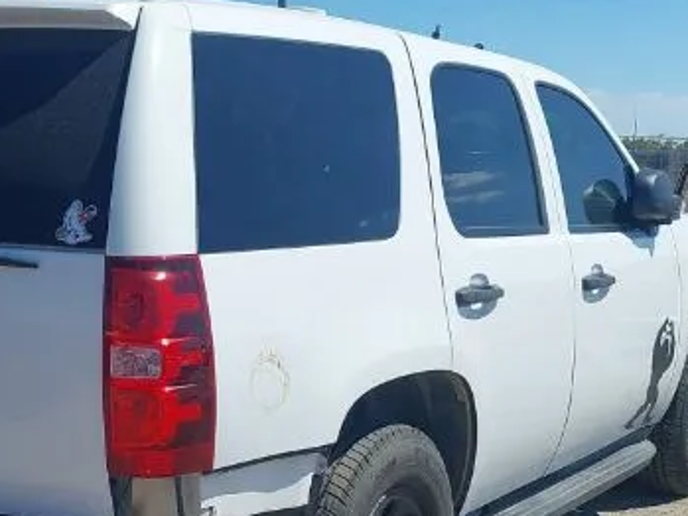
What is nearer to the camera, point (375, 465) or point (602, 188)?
point (375, 465)

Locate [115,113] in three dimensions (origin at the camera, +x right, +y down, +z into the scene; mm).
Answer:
(-557, -351, 3140)

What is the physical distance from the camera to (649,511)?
6380 mm

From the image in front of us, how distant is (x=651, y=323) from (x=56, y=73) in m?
3.22

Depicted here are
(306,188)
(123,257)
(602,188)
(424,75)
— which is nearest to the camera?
(123,257)

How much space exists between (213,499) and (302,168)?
99 cm

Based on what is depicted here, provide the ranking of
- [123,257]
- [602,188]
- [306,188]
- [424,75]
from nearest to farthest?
1. [123,257]
2. [306,188]
3. [424,75]
4. [602,188]

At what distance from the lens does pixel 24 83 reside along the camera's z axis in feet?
10.8

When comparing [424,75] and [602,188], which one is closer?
[424,75]

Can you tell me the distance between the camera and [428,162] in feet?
13.6

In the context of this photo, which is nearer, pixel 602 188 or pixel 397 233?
pixel 397 233

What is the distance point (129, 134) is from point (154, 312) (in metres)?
0.45

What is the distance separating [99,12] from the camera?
324 cm

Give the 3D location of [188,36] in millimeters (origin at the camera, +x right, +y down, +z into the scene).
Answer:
(-402, -565, 3353)

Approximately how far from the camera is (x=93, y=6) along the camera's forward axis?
3.26 meters

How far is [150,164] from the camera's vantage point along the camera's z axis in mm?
3090

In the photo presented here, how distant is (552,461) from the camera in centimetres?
497

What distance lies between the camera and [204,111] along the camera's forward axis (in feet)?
10.9

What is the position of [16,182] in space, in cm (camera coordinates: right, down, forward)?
(-81, -19, 316)

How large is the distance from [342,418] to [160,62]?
1.06 metres

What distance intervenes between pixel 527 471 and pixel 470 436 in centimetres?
63

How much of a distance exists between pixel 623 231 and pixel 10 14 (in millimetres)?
3012

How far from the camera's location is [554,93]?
5.40 m
